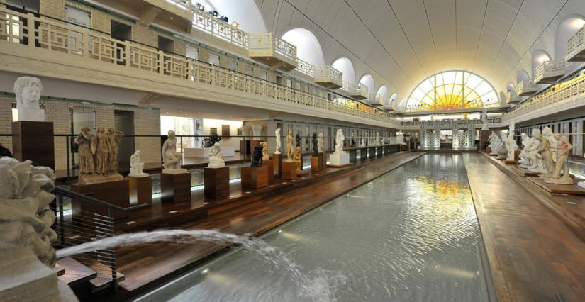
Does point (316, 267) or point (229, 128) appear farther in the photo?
point (229, 128)

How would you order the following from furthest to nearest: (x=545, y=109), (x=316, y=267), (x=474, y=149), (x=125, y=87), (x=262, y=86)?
(x=474, y=149) → (x=545, y=109) → (x=262, y=86) → (x=125, y=87) → (x=316, y=267)

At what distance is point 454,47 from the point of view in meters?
38.7

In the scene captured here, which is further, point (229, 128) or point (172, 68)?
point (229, 128)

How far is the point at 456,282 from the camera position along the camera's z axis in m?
3.38

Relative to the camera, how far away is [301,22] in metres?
19.3

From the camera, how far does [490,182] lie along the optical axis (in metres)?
10.2

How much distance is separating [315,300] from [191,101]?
9.52 meters

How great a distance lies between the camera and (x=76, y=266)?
3277 mm

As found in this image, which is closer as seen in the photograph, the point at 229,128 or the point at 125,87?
the point at 125,87

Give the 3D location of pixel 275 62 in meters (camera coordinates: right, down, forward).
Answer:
(-1.03, -5.34, 16.69)

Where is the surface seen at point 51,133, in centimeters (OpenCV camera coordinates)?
(-353, -25, 405)

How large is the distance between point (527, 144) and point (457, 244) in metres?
10.8

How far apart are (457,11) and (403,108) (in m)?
21.0

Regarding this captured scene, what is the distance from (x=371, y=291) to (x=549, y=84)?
3226cm

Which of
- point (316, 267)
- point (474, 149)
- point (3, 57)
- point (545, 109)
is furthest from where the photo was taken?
point (474, 149)

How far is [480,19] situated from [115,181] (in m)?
36.3

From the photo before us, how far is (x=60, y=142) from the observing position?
8820 millimetres

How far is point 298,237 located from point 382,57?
32920 mm

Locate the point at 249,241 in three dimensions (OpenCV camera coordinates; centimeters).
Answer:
(-72, 153, 466)

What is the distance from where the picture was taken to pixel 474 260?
156 inches

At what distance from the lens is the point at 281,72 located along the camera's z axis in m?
18.7

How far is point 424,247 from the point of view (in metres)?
4.46
